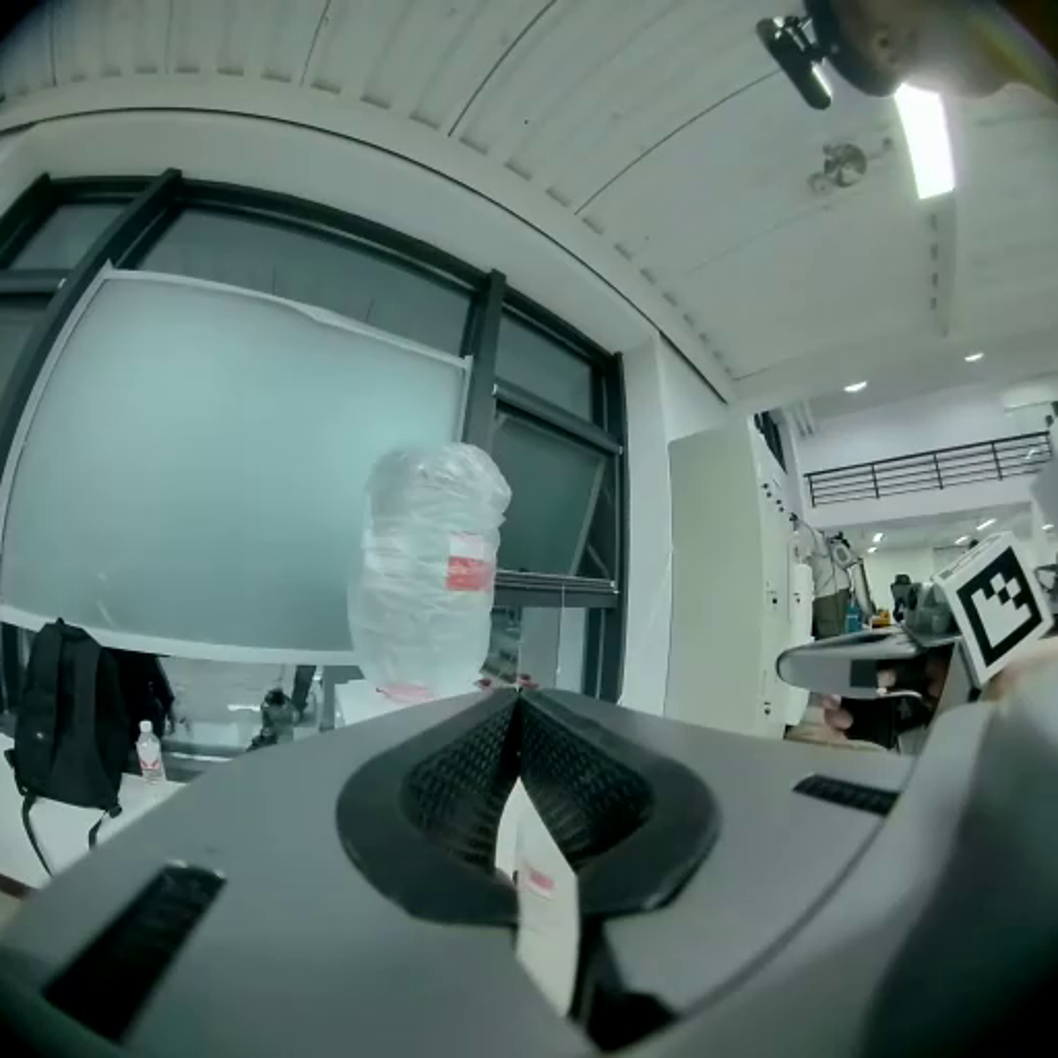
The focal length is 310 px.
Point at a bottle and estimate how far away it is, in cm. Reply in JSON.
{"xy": [430, 571], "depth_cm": 48.7}
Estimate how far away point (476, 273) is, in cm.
128.7
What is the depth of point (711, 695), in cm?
110.7
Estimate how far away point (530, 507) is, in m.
1.426
